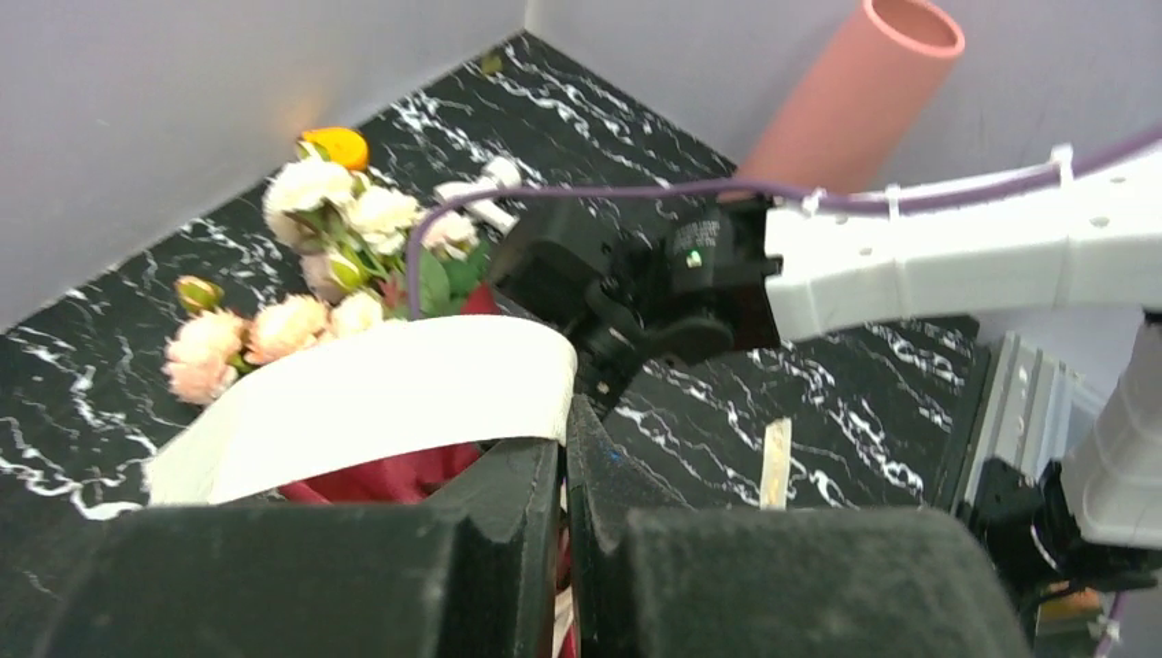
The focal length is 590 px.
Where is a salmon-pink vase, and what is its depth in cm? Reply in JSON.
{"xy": [829, 140], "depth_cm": 52.4}
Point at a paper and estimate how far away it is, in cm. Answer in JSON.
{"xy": [437, 383], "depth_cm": 9.8}
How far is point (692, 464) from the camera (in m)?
0.525
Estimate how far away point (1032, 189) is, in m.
0.254
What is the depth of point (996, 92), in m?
0.563
